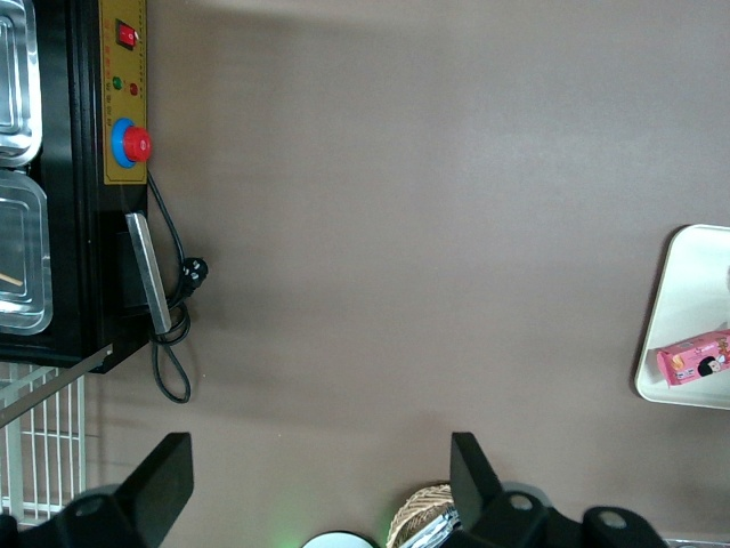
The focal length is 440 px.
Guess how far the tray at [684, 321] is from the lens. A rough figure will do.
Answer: Around 61 centimetres
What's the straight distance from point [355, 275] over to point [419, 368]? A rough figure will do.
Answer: Around 17 centimetres
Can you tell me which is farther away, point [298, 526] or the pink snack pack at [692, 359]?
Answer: Point [298, 526]
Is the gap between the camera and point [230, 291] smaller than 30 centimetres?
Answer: No
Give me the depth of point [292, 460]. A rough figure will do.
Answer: Around 68 centimetres
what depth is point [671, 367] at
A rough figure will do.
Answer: Around 59 centimetres
